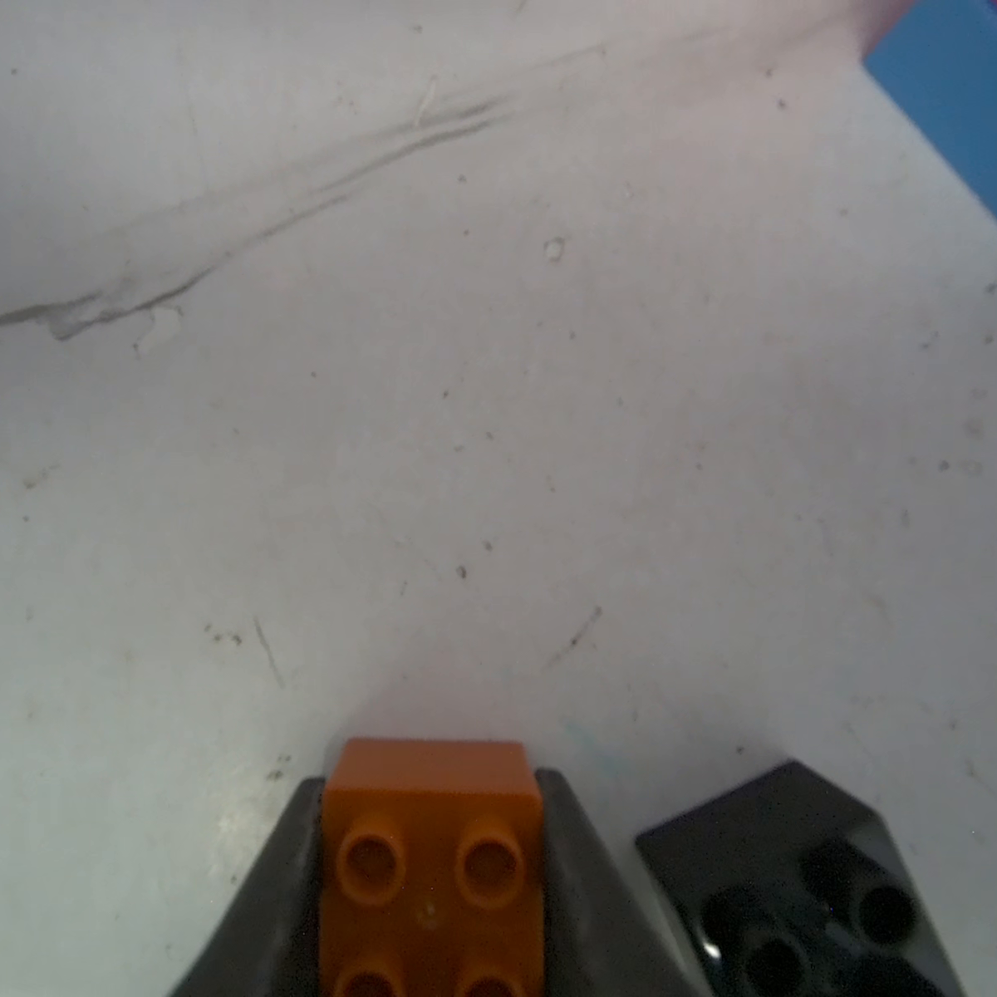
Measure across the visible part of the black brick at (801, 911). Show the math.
Real size ≈ 3.3 cm
Edges: (696, 960), (904, 865)
Apparent size = √((904 - 696)² + (960 - 865)²) = 229 px
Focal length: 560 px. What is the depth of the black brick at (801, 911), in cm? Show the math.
Distance from the camera = focal length · real size / apparent size = 560 · 3.3 / 229 = 8.1 cm
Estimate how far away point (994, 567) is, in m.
0.10
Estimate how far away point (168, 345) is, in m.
0.11
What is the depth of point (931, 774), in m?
0.10
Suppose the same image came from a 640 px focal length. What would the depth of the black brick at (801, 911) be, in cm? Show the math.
Distance from the camera = focal length · real size / apparent size = 640 · 3.3 / 229 = 9.2 cm
